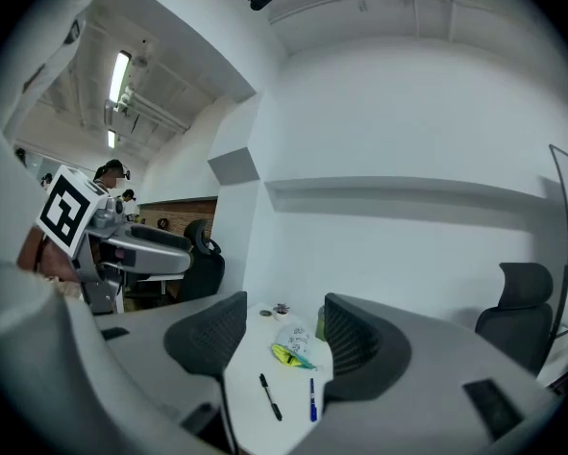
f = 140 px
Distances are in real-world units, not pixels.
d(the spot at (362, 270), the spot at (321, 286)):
24 cm.
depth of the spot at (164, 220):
196 cm.
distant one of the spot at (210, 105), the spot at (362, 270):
The spot at (210, 105).
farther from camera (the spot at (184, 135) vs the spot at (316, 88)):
The spot at (184, 135).
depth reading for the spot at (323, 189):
83 cm.
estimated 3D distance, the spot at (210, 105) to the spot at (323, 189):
242 cm.
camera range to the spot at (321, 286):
76 cm.
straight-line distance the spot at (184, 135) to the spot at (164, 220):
158 cm.
